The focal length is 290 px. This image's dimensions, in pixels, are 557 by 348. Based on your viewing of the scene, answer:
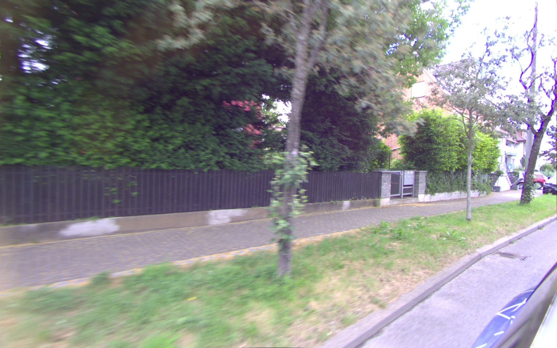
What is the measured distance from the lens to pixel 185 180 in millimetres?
7278

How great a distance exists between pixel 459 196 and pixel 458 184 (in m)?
0.73

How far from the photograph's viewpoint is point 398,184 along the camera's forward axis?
11443 mm

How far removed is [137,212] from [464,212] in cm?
932

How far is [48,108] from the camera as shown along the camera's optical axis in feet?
14.5

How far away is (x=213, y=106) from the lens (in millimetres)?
6095

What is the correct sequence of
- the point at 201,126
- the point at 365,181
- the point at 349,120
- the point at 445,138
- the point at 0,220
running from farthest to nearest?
the point at 445,138, the point at 365,181, the point at 349,120, the point at 201,126, the point at 0,220

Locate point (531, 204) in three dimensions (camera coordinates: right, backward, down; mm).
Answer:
(10264, -11538, 1285)

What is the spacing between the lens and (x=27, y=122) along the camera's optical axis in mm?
4243

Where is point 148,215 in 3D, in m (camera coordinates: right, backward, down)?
(-2.38, -5.44, 0.82)

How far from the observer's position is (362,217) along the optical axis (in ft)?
25.0

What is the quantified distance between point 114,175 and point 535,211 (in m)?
13.1

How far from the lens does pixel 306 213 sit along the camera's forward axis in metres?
7.92

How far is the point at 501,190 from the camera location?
21.0m

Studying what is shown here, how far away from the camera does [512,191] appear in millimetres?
20135

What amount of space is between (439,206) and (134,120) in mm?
10253

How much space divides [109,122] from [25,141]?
115 centimetres

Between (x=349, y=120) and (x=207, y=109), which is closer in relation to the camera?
(x=207, y=109)

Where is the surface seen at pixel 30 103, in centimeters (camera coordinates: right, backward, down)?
(-354, -417, -94)

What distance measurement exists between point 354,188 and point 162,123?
6434 millimetres

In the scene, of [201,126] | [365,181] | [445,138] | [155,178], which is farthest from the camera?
[445,138]

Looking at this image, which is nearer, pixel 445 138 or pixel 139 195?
pixel 139 195

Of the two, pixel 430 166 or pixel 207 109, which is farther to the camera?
pixel 430 166
